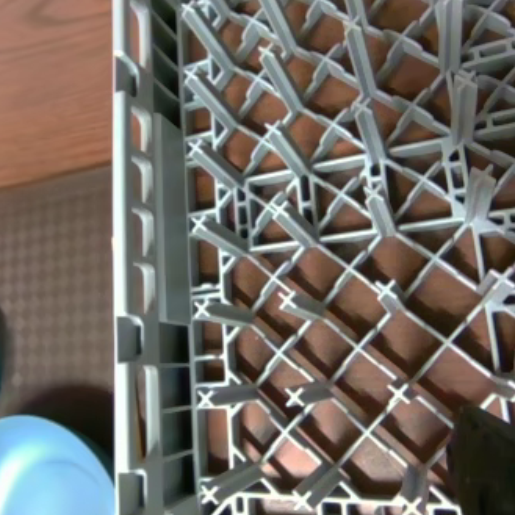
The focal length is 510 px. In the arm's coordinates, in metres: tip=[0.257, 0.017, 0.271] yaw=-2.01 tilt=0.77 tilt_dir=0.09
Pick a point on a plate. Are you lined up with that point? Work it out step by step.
Plate: pixel (27, 496)
Where the gripper would land if lowered vertically: (373, 398)
Gap right in the picture: about -0.295 m
Gap up in the picture: about -0.091 m
Picture right, in the arm's axes = (cos(yaw), sin(yaw)) = (cos(-2.01), sin(-2.01)) = (-0.425, -0.905)
Picture up, in the arm's axes = (-sin(yaw), cos(yaw)) = (0.905, -0.425)
Move = gap right * picture right + gap up * picture up = -0.295 * (-0.425, -0.905) + (-0.091) * (0.905, -0.425) = (0.043, 0.306) m
Target = tip + move = (0.257, 0.017) + (0.043, 0.306) = (0.300, 0.323) m
Distance to move = sqrt(0.043^2 + 0.306^2) = 0.309 m
Lined up (within 0.02 m)? 0.309 >= 0.02, so no
